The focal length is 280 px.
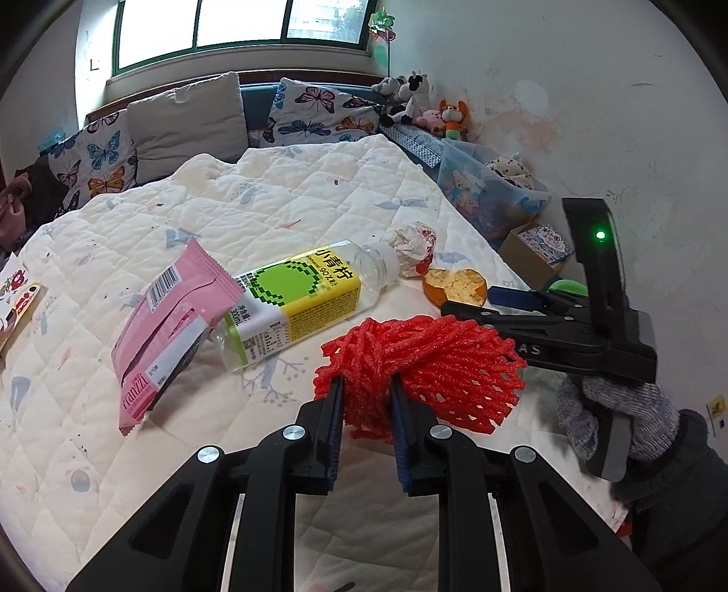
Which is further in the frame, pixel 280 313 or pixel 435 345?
pixel 280 313

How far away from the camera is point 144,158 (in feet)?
2.924

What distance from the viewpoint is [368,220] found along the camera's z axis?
333 millimetres

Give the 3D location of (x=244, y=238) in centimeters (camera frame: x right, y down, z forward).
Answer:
(-12.8, -7.7, 27.7)

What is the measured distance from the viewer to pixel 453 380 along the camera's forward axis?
114 mm

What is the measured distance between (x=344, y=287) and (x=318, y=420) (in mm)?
124

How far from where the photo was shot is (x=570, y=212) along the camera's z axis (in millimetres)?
123

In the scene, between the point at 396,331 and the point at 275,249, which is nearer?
the point at 396,331

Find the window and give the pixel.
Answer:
[237,22]

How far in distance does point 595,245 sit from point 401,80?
1753 mm

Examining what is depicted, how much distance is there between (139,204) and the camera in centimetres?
29.3

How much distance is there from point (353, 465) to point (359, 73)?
237.9 cm

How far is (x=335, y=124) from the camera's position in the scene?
119.9cm

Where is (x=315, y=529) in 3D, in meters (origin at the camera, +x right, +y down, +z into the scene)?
(-0.029, 0.131, 0.128)

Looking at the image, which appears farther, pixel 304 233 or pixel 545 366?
pixel 304 233

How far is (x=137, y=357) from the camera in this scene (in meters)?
0.130

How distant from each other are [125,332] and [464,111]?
1553mm

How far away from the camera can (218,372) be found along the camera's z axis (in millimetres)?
180
